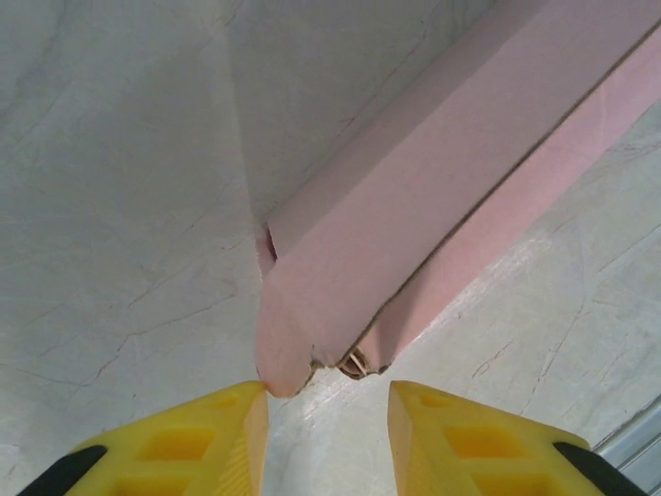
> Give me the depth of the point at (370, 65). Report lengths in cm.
21.6 centimeters.
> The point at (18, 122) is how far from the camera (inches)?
7.8 inches.
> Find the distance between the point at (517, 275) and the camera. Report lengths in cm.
23.7 centimeters.
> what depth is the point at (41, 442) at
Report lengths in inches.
8.4 inches.
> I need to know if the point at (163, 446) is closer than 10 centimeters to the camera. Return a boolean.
True
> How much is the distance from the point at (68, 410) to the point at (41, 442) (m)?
0.022 meters.
